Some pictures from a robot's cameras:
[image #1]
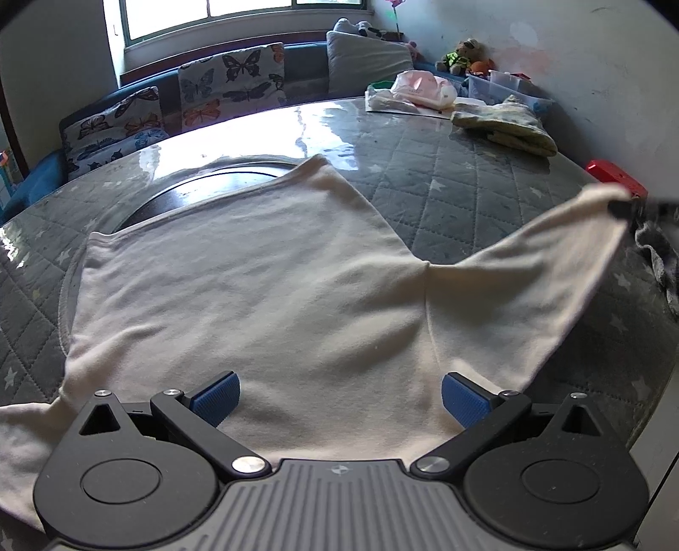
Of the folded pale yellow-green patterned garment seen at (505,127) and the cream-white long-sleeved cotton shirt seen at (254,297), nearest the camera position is the cream-white long-sleeved cotton shirt.
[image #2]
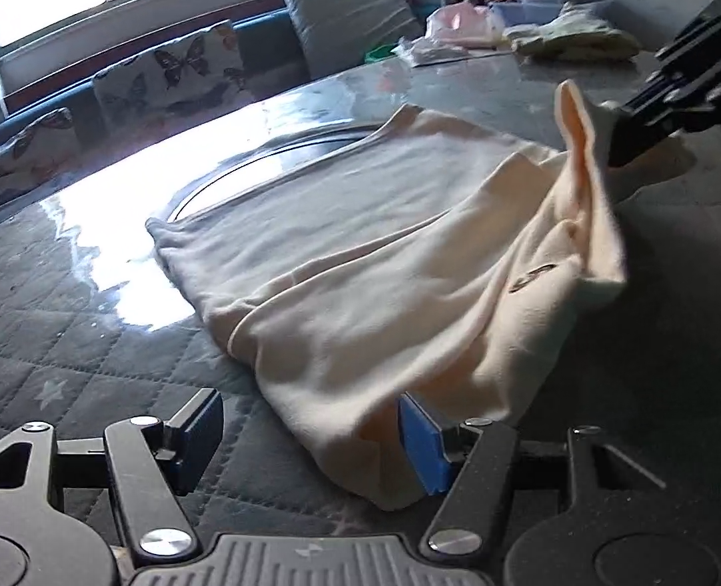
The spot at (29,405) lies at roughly twenty-three centimetres from the camera.
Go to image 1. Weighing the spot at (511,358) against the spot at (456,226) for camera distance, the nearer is the spot at (511,358).
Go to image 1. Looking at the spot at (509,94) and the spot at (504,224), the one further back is the spot at (509,94).
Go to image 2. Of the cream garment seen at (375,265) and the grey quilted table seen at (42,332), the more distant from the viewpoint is the grey quilted table.
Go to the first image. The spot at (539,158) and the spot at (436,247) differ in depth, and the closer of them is the spot at (436,247).
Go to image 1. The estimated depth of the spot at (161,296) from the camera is twenty-two centimetres.
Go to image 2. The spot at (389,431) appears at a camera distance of sixteen centimetres.
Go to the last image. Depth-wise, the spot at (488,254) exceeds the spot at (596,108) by six centimetres.
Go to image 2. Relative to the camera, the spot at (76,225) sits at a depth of forty-five centimetres.
